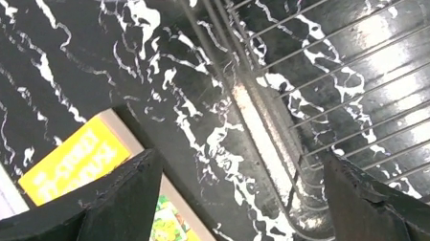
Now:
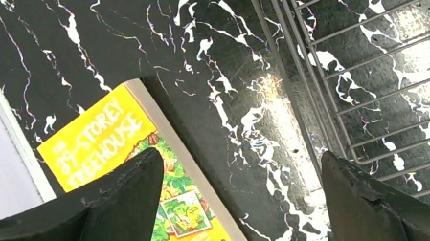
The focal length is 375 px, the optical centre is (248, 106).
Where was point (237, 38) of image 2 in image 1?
[197, 67]
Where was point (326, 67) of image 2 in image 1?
[277, 88]
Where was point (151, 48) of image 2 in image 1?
[121, 80]
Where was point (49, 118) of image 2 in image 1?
[27, 151]
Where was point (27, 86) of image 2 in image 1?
[4, 123]
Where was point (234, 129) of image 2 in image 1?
[201, 148]
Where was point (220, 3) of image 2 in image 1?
[180, 37]
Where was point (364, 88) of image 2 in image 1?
[312, 104]
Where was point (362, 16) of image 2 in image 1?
[305, 42]
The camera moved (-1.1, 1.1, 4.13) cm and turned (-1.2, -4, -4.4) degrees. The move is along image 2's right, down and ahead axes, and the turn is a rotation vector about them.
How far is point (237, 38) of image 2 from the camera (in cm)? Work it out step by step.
Match in image 1: (197, 67)
Lens distortion: small
With the camera's turn undone = (197, 67) rotated by (1.2, 4, 4.4) degrees = (227, 57)
Disparity in y = 57 − 38 = 19 px
Pixels from centre = 57 − 106 = -49 px
Depth = (focal length × move down − pixels from centre × move ahead) ÷ disparity = (375 × 1.1 − (-49) × 4.13) ÷ 19 = (412.5 − (-202.37)) ÷ 19 = 614.87 ÷ 19 = 32.4 cm
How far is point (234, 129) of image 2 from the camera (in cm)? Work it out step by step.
Match in image 1: (201, 148)
Lens distortion: small
With the camera's turn undone = (201, 148) rotated by (1.2, 4, 4.4) degrees = (225, 137)
Disparity in x = 225 − 234 = -9 px, too small to triangulate
Depth by eye ≈ 34.9 cm
